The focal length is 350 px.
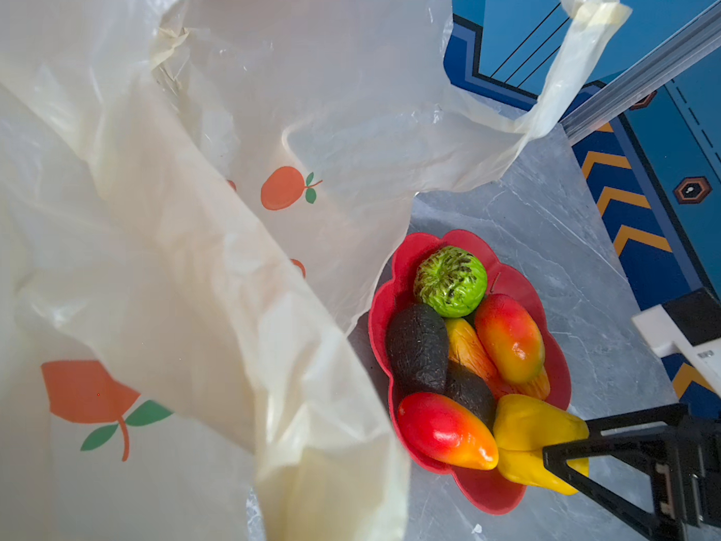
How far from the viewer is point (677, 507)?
226 millimetres

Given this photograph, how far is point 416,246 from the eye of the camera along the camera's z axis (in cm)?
38.0

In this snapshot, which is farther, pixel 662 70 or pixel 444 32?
pixel 662 70

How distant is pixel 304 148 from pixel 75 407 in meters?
0.247

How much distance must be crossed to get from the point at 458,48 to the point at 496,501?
60.3 cm

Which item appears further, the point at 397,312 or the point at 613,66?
the point at 613,66

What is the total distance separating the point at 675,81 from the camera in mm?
708

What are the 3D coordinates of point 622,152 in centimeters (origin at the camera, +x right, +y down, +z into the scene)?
(50.5, -21.7, 76.9)

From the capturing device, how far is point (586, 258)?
64.3cm

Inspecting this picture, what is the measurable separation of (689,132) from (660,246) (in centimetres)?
18.6

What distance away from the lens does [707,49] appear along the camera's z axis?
669mm

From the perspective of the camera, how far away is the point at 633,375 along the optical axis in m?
0.586

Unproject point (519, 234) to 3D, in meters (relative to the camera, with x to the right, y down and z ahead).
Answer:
(0.235, -0.051, 0.570)

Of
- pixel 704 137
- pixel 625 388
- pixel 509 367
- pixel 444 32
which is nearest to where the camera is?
pixel 444 32

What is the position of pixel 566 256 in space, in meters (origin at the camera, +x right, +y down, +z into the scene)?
(0.324, -0.021, 0.614)

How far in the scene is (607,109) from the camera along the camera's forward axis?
2.546 feet

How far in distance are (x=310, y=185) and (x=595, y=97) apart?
74.0 centimetres

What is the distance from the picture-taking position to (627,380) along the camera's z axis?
1.883 ft

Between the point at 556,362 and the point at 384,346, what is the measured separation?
211 mm

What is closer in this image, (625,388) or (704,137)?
(625,388)

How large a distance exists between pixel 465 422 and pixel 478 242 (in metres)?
0.204

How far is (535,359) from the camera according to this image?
34.9cm

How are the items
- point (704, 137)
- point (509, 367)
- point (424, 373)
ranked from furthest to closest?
point (704, 137)
point (509, 367)
point (424, 373)
